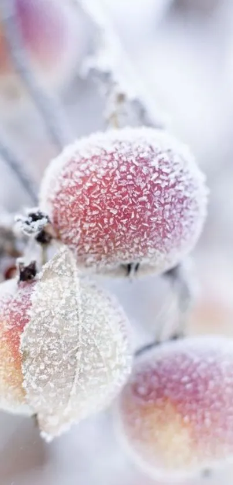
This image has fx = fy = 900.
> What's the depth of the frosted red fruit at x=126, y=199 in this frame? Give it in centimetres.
18.8 cm
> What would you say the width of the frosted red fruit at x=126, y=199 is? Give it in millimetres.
35 mm
